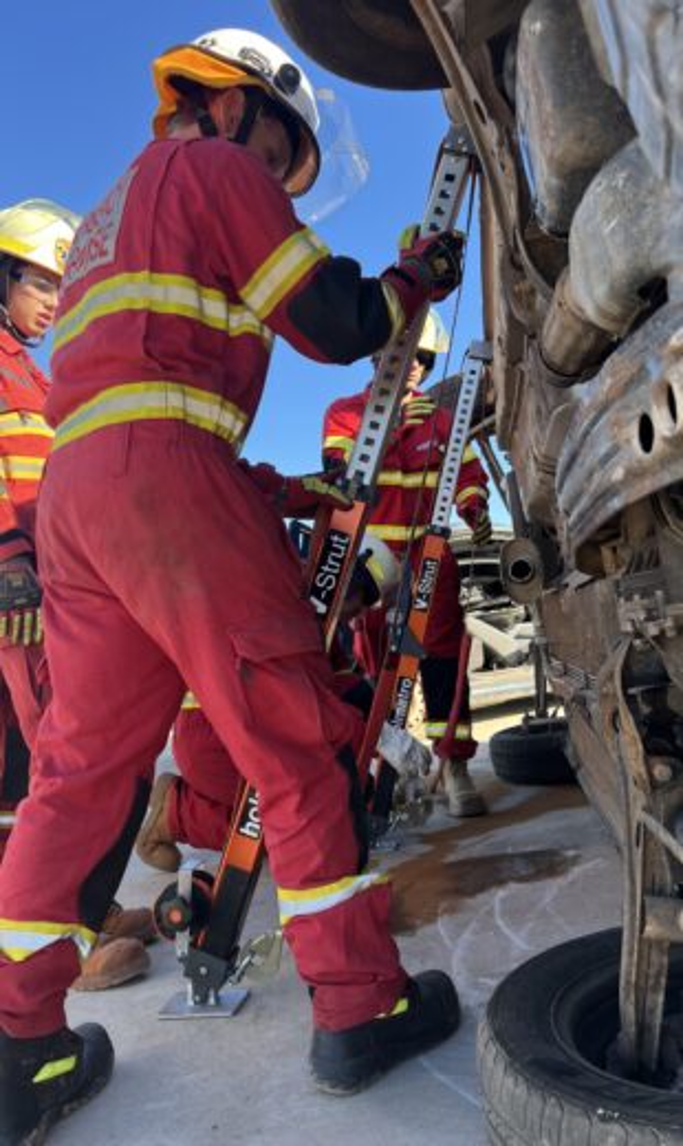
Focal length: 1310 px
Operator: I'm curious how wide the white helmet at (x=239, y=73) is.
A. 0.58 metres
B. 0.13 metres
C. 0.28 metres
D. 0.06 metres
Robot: C
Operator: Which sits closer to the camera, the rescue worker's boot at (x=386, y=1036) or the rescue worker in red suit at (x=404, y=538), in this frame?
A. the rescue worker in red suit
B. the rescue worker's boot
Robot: B
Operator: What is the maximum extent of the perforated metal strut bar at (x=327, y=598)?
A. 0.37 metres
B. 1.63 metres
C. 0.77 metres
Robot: B
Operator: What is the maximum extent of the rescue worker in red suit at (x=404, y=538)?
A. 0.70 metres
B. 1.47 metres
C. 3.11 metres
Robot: B
